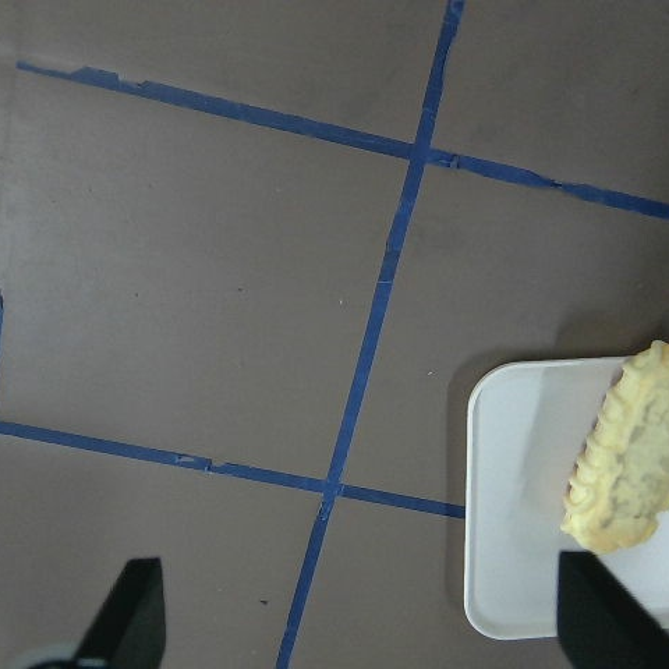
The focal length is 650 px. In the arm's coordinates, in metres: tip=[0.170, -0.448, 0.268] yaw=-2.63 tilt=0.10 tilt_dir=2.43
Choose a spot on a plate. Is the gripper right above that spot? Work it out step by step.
Plate: at (533, 410)
Where the gripper would land: (311, 334)
Gap right in the picture ≈ 0.153 m
Gap up in the picture ≈ -0.060 m
Picture right, in the arm's axes = (cos(yaw), sin(yaw)) = (cos(-2.63), sin(-2.63)) = (-0.872, -0.490)
Picture up, in the arm's axes = (-sin(yaw), cos(yaw)) = (0.490, -0.872)
Move = gap right × picture right + gap up × picture up = 0.153 × (-0.872, -0.490) + (-0.060) × (0.490, -0.872) = (-0.163, -0.023) m
New position = tip + move = (0.170, -0.448) + (-0.163, -0.023) = (0.007, -0.471) m
Length of the move = √((-0.163)² + (-0.023)²) = 0.165 m
Lined up (within 0.02 m)? 0.165 ≥ 0.02, so no
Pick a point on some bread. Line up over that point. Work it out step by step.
Bread: at (657, 411)
Where the gripper would land: (311, 334)
Gap right in the picture ≈ 0.219 m
Gap up in the picture ≈ -0.049 m
Picture right, in the arm's axes = (cos(yaw), sin(yaw)) = (cos(-2.63), sin(-2.63)) = (-0.872, -0.490)
Picture up, in the arm's axes = (-sin(yaw), cos(yaw)) = (0.490, -0.872)
Move = gap right × picture right + gap up × picture up = 0.219 × (-0.872, -0.490) + (-0.049) × (0.490, -0.872) = (-0.215, -0.065) m
New position = tip + move = (0.170, -0.448) + (-0.215, -0.065) = (-0.045, -0.513) m
Length of the move = √((-0.215)² + (-0.065)²) = 0.225 m
Lined up to begin with (within 0.02 m)? 0.225 ≥ 0.02, so no
